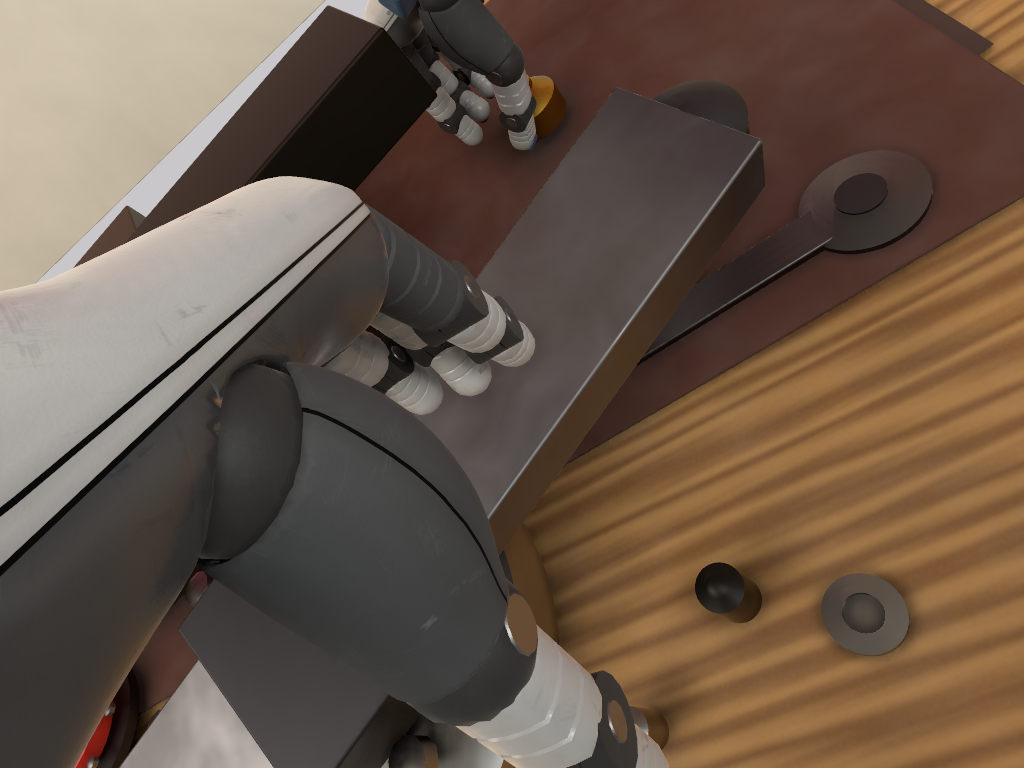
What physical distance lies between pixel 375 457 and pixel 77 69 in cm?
127.2

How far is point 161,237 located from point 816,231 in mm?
377

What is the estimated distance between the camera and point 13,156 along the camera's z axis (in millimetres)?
1130

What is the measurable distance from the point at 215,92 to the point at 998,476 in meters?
1.232

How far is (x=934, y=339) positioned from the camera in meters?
0.341

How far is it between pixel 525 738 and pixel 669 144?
288 millimetres

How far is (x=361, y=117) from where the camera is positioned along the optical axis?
0.375 m

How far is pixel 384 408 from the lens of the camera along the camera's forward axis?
0.369ft

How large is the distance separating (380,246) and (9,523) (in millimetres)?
104

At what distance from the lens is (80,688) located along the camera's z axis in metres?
0.076

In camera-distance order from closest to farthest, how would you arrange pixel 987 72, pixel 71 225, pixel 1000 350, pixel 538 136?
pixel 1000 350, pixel 987 72, pixel 538 136, pixel 71 225

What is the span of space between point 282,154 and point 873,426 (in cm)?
34.5

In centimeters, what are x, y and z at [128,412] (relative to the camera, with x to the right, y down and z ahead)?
(-4.8, 0.4, 8.2)

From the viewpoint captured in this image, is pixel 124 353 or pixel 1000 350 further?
pixel 1000 350

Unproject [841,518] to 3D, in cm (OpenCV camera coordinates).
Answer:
(16.4, 6.7, 33.0)

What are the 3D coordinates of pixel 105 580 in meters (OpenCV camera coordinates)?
(-0.046, 0.022, 0.075)

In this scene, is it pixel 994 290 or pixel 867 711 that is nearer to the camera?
pixel 867 711

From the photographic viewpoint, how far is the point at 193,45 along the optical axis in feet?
3.519

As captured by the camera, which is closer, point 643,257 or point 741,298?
point 643,257

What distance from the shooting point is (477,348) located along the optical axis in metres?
0.249

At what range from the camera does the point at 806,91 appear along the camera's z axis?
449mm

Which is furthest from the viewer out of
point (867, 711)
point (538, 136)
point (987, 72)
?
point (538, 136)

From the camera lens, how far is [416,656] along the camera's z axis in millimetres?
118
